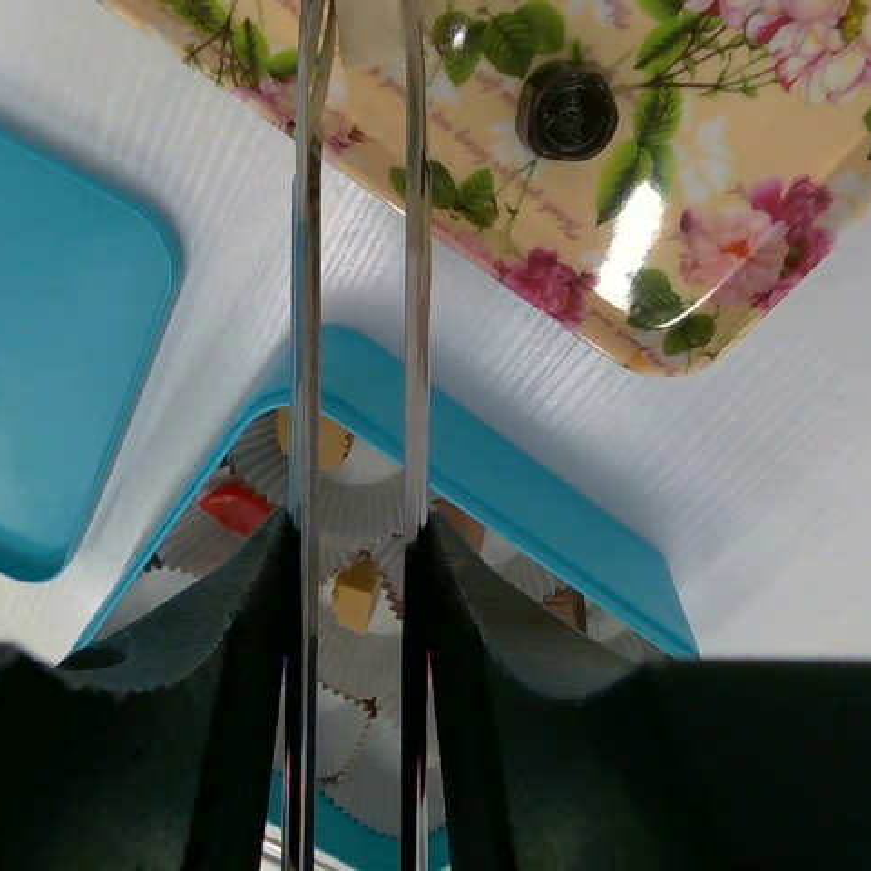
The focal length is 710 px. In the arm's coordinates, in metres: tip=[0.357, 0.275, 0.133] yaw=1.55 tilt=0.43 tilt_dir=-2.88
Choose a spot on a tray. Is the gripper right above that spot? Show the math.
Tray: pixel (773, 113)
Spot straight below the gripper: (405, 342)
Error right in the picture ~ 0.104 m
Error up in the picture ~ 0.076 m
Picture right, in the arm's axes = (cos(yaw), sin(yaw)) = (cos(1.55), sin(1.55)) = (0.021, 1.000)
Picture up, in the arm's axes = (-sin(yaw), cos(yaw)) = (-1.000, 0.021)
Move = error right * picture right + error up * picture up = 0.104 * (0.021, 1.000) + 0.076 * (-1.000, 0.021) = (-0.074, 0.106) m
Target = tip + move = (0.357, 0.275) + (-0.074, 0.106) = (0.283, 0.381) m
Distance to move = sqrt((-0.074)**2 + 0.106**2) = 0.129 m
Lined up (within 0.02 m)? 0.129 >= 0.02, so no
